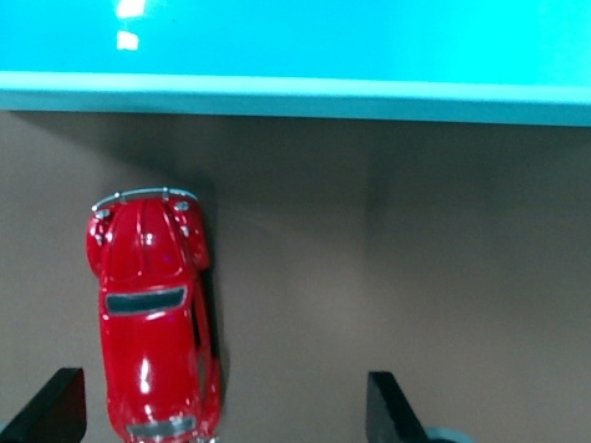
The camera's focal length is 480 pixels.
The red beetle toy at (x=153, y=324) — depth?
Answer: roughly 18.0 cm
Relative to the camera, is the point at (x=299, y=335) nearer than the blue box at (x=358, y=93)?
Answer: no
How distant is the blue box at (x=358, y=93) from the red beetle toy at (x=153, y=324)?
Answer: roughly 11.8 cm
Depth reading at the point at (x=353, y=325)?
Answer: roughly 22.3 cm
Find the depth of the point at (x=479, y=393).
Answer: roughly 23.5 cm
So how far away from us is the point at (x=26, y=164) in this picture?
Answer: roughly 19.5 cm
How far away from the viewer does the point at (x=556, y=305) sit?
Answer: roughly 23.8 cm
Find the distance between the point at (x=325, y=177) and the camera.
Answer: roughly 21.6 cm
